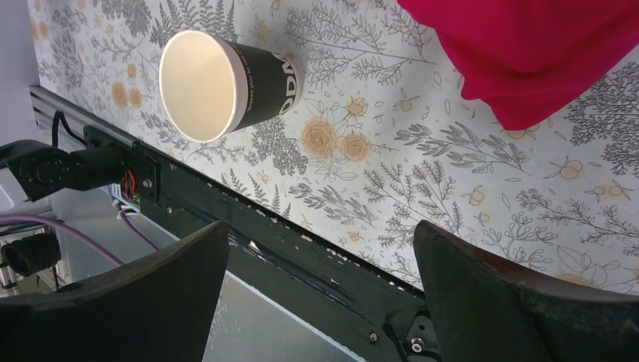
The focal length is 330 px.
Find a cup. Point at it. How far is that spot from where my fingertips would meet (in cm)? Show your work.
Where the fingertips would meet: at (320, 225), depth ~ 14.9 cm
Cup: at (254, 90), depth ~ 25.9 cm
Forward = object depth - fingertip depth = 25.9 - 14.9 = 11.0 cm
Right of the fingertips ~ -5.4 cm
Down from the fingertips ~ -9.3 cm
Total distance = sqrt(forward**2 + right**2 + down**2) = sqrt(11.0**2 + (-5.4)**2 + (-9.3)**2) = 15.4 cm
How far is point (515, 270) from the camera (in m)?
0.09
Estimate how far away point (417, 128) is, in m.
0.29
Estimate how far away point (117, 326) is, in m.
0.07
